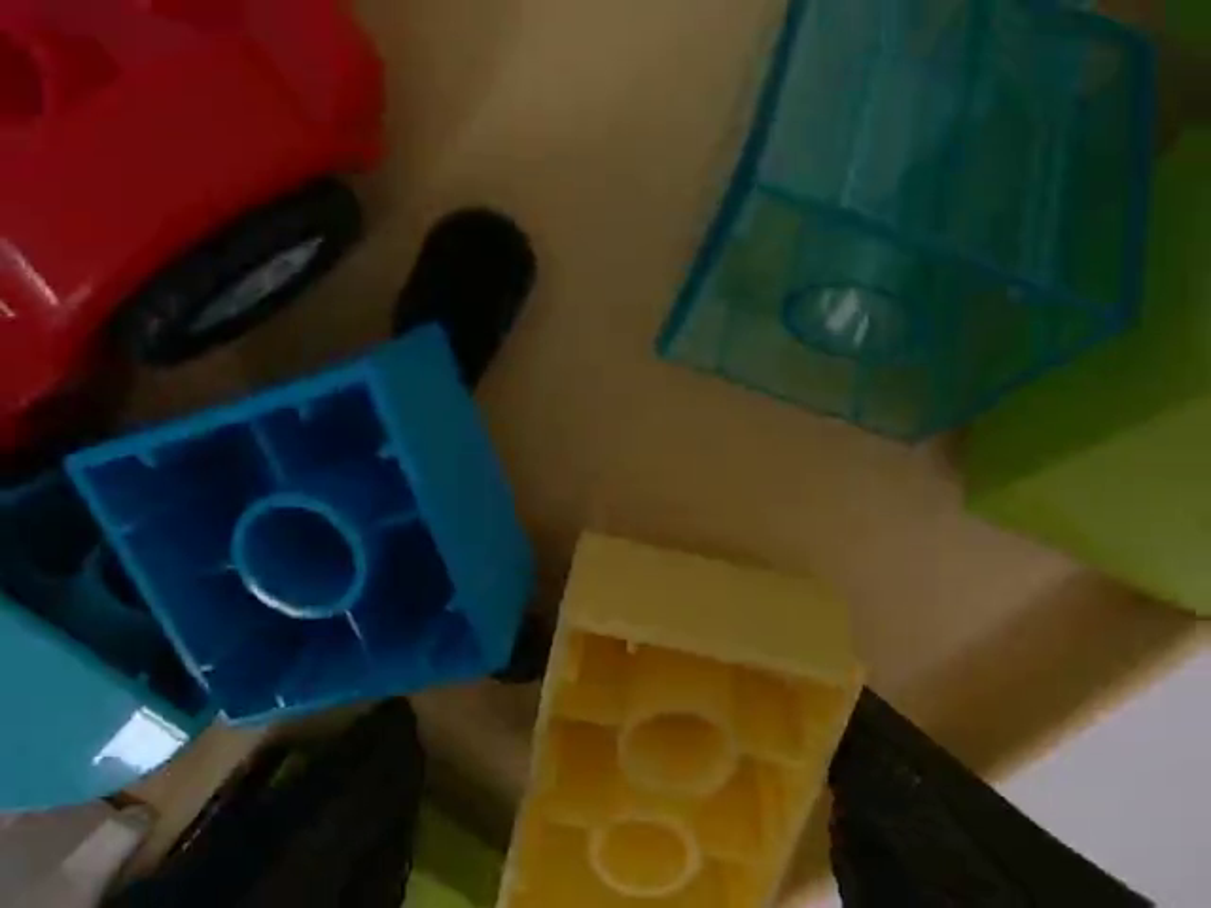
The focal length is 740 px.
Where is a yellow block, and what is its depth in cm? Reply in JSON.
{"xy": [653, 759], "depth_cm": 7.9}
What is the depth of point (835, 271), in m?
0.066
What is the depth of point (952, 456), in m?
0.089
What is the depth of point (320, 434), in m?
0.069
